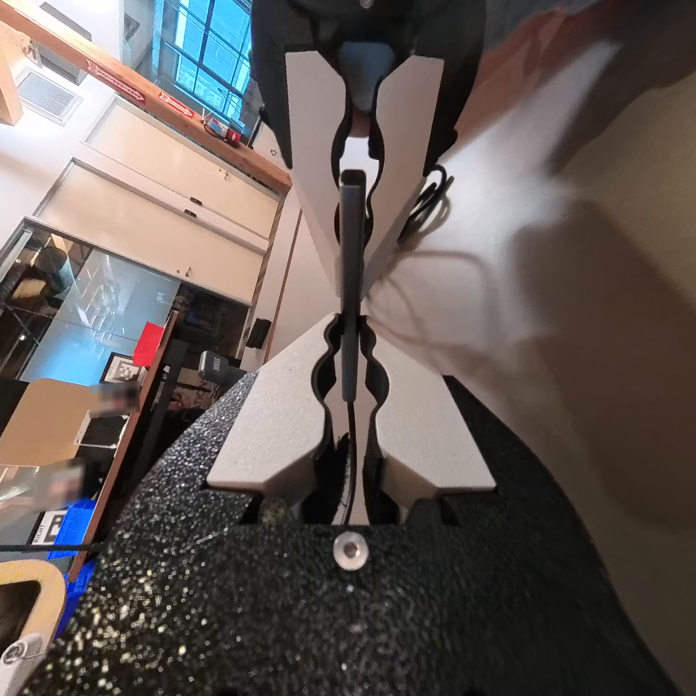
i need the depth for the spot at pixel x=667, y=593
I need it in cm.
9.0 cm or so.

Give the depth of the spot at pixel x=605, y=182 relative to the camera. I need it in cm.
14.3 cm or so.

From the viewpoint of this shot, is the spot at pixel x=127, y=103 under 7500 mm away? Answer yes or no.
Yes.

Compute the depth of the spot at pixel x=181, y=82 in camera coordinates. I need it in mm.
4545 mm or so.

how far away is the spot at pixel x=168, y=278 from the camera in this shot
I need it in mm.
Somewhere near 3736 mm.

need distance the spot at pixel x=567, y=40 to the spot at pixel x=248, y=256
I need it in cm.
I get 473.1 cm.

